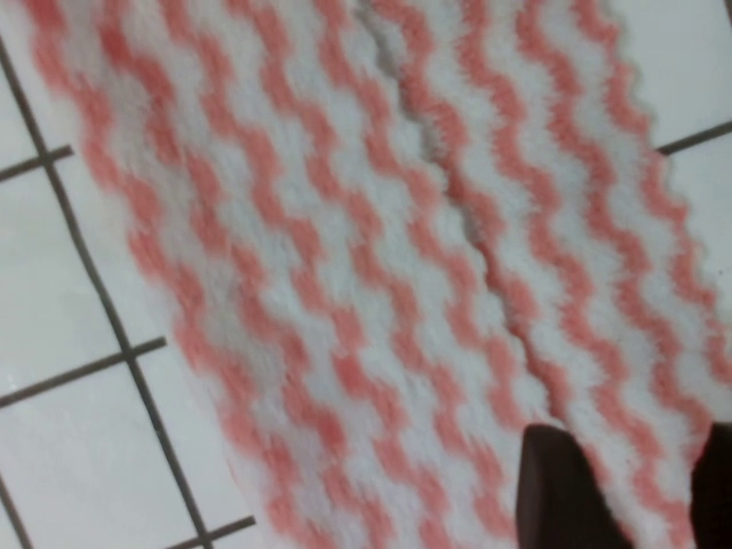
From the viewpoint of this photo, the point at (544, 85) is 158 mm away.
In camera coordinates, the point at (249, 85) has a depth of 154 mm.
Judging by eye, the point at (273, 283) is 160 mm from the camera.
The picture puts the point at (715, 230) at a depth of 165 mm.
